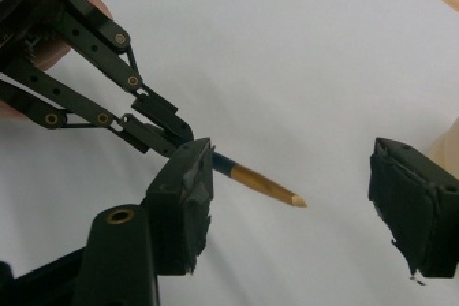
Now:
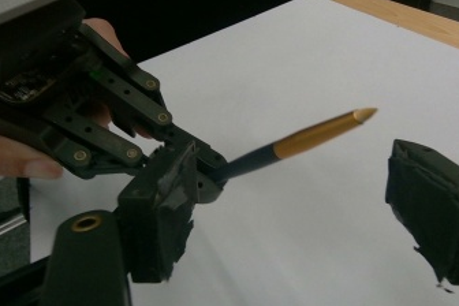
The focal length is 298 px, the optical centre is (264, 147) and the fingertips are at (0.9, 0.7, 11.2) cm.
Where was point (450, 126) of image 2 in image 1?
[405, 74]
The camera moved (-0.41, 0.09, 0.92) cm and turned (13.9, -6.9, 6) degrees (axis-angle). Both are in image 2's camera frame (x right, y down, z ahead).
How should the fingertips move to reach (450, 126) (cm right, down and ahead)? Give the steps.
In image 1: (405, 74)
Lens distortion: small
Without the rotation = (405, 74) rotated by (-13.9, 6.9, -6) degrees = (441, 129)
Parallax in x = 441 - 450 = -9 px, too small to triangulate
Depth by eye ≈ 28.0 cm
Right of the camera = (x - centre x) × depth / focal length = (450 - 264) × 28.0 / 298 = 17.5 cm
Down from the camera = (y - centre y) × depth / focal length = (126 - 147) × 28.0 / 298 = -2.0 cm
Offset = (right, down, depth) - fingertips = (17.5, -2.0, 28.0) - (0.9, 0.7, 11.2) = (16.6, -2.7, 16.8) cm
Would the fingertips close on that exact spot? no
